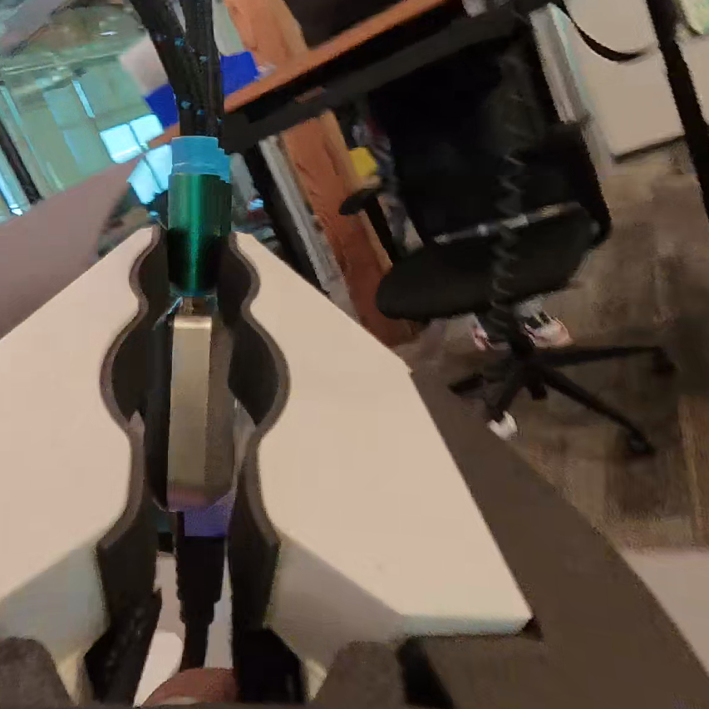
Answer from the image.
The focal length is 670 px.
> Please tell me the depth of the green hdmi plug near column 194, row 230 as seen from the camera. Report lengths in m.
roughly 0.127 m
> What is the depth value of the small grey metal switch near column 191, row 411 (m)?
roughly 0.125 m
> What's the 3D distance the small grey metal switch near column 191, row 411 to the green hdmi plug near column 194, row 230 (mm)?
roughly 35 mm
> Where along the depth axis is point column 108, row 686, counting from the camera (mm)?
roughly 134 mm
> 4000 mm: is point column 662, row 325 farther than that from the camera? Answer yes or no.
no
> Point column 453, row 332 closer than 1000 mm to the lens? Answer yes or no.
no
